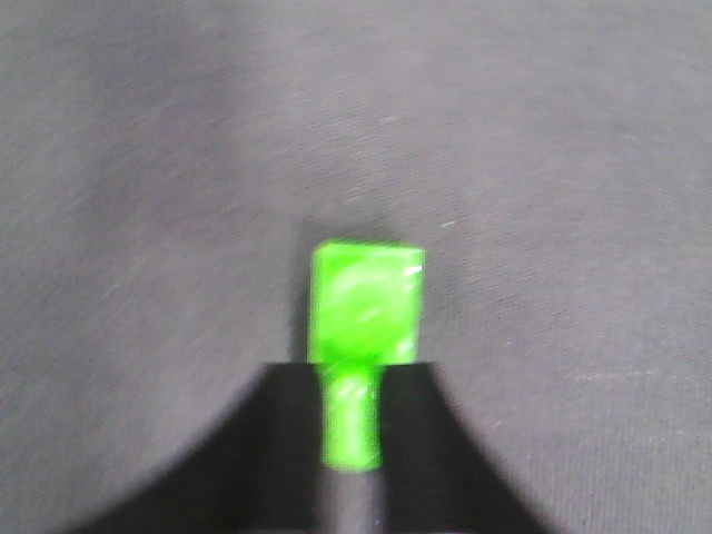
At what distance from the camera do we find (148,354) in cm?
20.6

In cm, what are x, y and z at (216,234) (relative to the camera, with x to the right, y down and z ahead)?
(-4.7, -0.3, 20.4)

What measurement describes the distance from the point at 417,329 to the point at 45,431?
0.14m

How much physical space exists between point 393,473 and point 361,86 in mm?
149

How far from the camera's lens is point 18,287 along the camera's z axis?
200mm

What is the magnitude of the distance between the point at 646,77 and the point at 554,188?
0.163 feet

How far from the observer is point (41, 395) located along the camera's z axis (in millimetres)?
205

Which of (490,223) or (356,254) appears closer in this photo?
(356,254)

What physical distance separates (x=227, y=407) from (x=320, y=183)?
3.62 inches

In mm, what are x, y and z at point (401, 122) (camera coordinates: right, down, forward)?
(21, -44, 201)

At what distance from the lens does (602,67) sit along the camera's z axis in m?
0.20

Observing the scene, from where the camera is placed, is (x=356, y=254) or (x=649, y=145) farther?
(x=649, y=145)

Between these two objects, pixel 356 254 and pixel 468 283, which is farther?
pixel 468 283

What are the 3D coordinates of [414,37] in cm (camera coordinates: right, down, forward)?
(2.6, -7.3, 19.7)

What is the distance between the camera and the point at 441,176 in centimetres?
20.3

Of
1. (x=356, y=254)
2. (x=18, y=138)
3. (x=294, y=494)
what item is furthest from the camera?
(x=18, y=138)

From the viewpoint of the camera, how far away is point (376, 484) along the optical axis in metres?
0.19

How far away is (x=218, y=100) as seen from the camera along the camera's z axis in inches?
7.85

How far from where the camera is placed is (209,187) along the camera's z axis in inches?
7.97

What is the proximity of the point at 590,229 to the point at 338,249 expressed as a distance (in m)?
0.10

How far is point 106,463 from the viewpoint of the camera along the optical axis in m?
0.21

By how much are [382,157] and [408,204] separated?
2.0cm

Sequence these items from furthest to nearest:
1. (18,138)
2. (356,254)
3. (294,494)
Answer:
(18,138) → (356,254) → (294,494)
